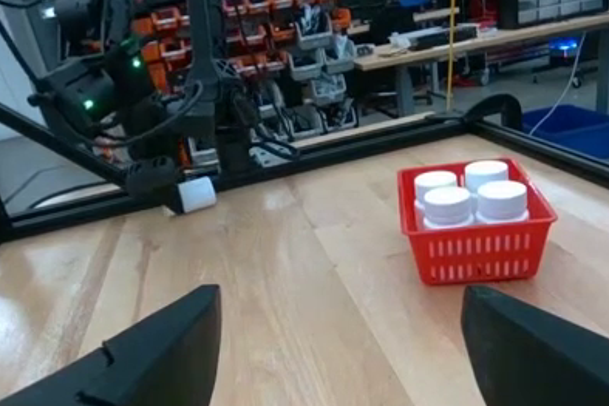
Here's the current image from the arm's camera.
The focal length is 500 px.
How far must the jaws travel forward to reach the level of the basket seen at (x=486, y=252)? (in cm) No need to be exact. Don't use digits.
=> Twenty-six centimetres.
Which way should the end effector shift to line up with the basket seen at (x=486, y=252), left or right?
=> Right.
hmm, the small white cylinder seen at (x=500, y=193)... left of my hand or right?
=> Right.
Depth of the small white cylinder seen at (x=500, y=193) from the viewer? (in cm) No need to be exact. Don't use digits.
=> Thirty-nine centimetres.
